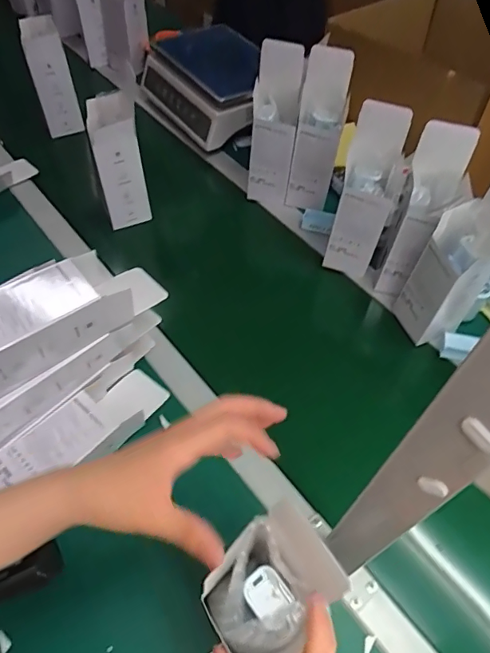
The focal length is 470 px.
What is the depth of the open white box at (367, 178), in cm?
70.3
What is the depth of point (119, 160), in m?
0.737
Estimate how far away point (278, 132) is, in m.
0.765
